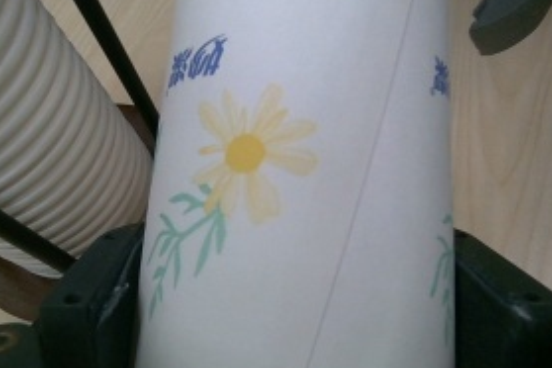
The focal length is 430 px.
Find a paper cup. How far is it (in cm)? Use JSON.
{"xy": [295, 361], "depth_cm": 5.5}
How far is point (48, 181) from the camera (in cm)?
12.7
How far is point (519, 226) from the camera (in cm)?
15.4
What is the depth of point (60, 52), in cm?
12.2
